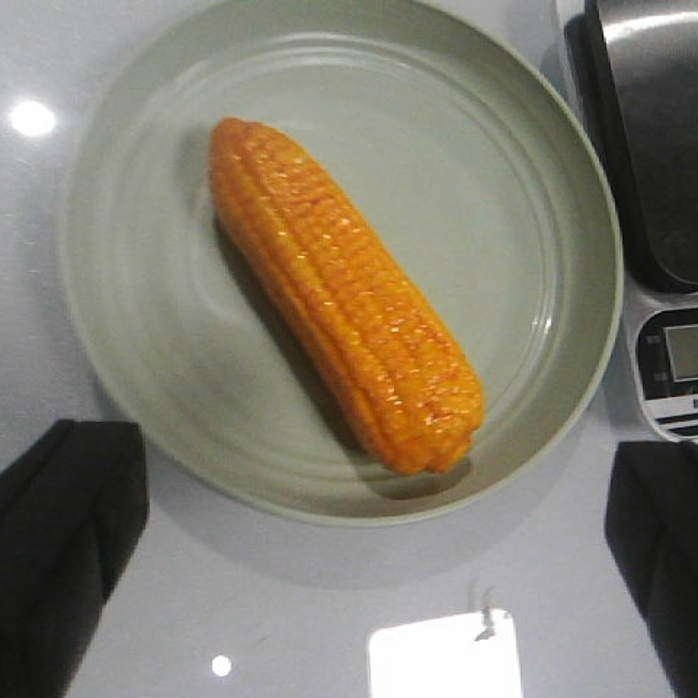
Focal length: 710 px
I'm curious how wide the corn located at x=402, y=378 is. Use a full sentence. The breadth of the corn located at x=402, y=378 is about 0.039 m.
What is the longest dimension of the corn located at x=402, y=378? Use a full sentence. At its longest, the corn located at x=402, y=378 measures roughly 0.131 m.
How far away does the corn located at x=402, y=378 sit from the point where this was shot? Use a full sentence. The corn located at x=402, y=378 has a depth from the camera of 0.215 m.
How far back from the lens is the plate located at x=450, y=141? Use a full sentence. From the lens, the plate located at x=450, y=141 is about 0.286 m away.
